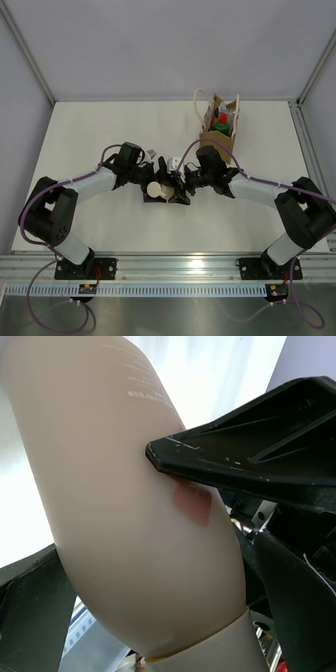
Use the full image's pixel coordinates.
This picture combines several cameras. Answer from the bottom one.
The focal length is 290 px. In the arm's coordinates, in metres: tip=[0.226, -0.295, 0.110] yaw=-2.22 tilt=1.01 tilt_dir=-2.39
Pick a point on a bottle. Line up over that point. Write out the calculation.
Bottle: pixel (123, 502)
Going straight down, the gripper lands at: (42, 456)
Offset right in the picture ≈ -0.023 m, ignoring height (the point only appears right of the landing spot because of the viewpoint)
Offset up in the picture ≈ 0.062 m, ignoring height (the point only appears below the landing spot because of the viewpoint)
Picture right, in the arm's axes = (cos(yaw), sin(yaw)) = (cos(-2.22), sin(-2.22)) = (-0.605, -0.797)
Picture up, in the arm's axes = (-sin(yaw), cos(yaw)) = (0.797, -0.605)
Move = offset right · picture right + offset up · picture up = -0.023 · (-0.605, -0.797) + 0.062 · (0.797, -0.605) = (0.063, -0.019) m
Goal = tip + move = (0.226, -0.295) + (0.063, -0.019) = (0.289, -0.314) m
Length of the move = √(0.063² + (-0.019)²) = 0.066 m
Already lined up (within 0.02 m)? 0.066 ≥ 0.02, so no
